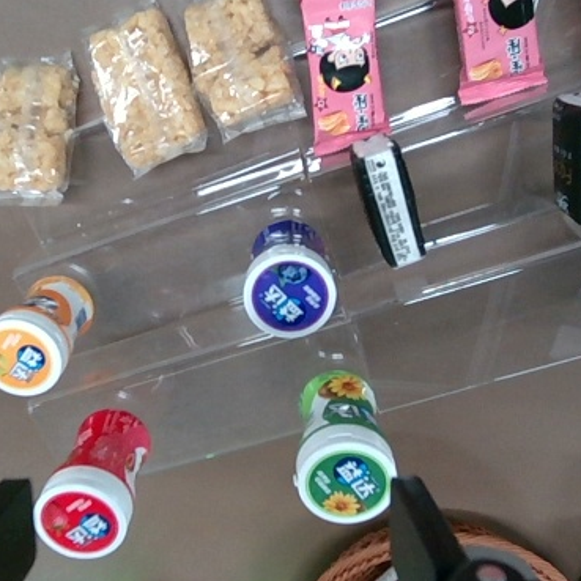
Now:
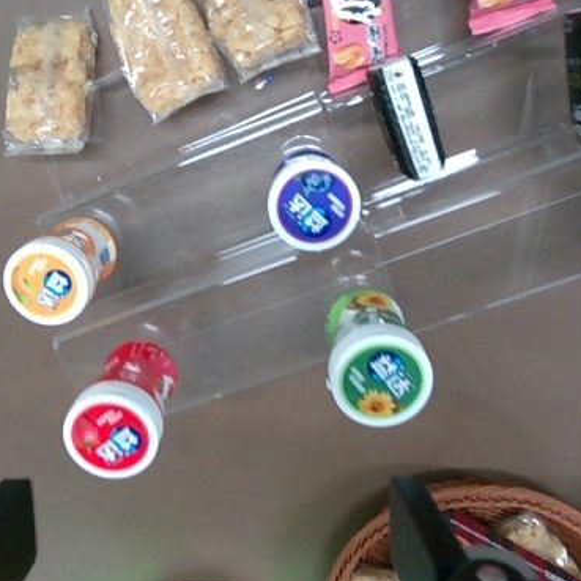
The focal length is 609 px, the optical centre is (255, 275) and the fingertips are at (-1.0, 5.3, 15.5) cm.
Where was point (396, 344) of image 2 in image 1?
[363, 452]
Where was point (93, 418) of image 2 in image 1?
[63, 505]
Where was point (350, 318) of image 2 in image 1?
[321, 408]
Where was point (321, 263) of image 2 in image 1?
[296, 342]
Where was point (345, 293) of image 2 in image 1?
[319, 373]
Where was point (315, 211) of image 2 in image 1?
[290, 302]
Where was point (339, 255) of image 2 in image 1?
[313, 336]
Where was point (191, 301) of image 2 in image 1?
[165, 371]
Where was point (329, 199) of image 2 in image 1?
[305, 291]
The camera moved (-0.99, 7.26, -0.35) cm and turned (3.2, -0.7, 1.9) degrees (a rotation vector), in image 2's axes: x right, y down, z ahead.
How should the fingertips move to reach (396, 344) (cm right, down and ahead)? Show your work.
Same point in image 1: (363, 452)
Lens distortion: small
Without the rotation = (363, 452) rotated by (-3.2, 0.7, -1.9) degrees = (379, 486)
Disparity in y = 486 - 344 = 142 px
Pixels from centre = 486 - 275 = 211 px
Depth = (focal length × move down - pixels from centre × move ahead) / disparity = (609 × 7.26 - 211 × (-0.35)) / 142 = (4421.34 - (-73.85)) / 142 = 4495.19 / 142 = 31.7 cm
Right of the camera = (x - centre x) × depth / focal length = (396 - 255) × 31.7 / 609 = 7.3 cm
Down from the camera = (y - centre y) × depth / focal length = (344 - 275) × 31.7 / 609 = 3.6 cm
From the fingertips = (right, down, depth) - fingertips = (7.3, 3.6, 31.7) - (-1.0, 5.3, 15.5) = (8.3, -1.7, 16.2) cm
Would closing now pinch that exact spot? no
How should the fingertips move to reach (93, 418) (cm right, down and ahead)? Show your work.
Same point in image 1: (63, 505)
Lens distortion: small
Without the rotation = (63, 505) rotated by (-3.2, 0.7, -1.9) degrees = (75, 550)
Disparity in y = 550 - 418 = 132 px
Pixels from centre = 550 - 275 = 275 px
Depth = (focal length × move down - pixels from centre × move ahead) / disparity = (609 × 7.26 - 275 × (-0.35)) / 132 = (4421.34 - (-96.25)) / 132 = 4517.59 / 132 = 34.2 cm
Right of the camera = (x - centre x) × depth / focal length = (93 - 255) × 34.2 / 609 = -9.1 cm
Down from the camera = (y - centre y) × depth / focal length = (418 - 275) × 34.2 / 609 = 8.0 cm
From the fingertips = (right, down, depth) - fingertips = (-9.1, 8.0, 34.2) - (-1.0, 5.3, 15.5) = (-8.1, 2.7, 18.7) cm
Would closing now pinch that exact spot? no
